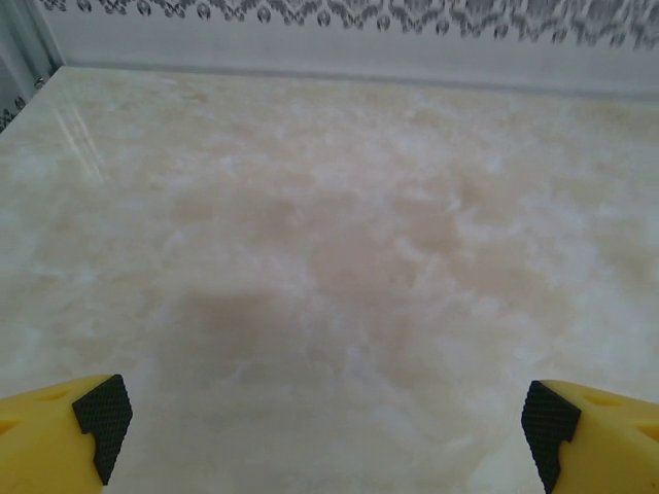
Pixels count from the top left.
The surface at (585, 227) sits 11.6 inches from the camera.
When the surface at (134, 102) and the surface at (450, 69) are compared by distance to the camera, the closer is the surface at (134, 102).
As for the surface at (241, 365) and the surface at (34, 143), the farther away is the surface at (34, 143).
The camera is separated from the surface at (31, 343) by 8.7 inches.
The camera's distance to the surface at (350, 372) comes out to 8.6 inches.
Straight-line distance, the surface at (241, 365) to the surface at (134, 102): 11.2 inches.
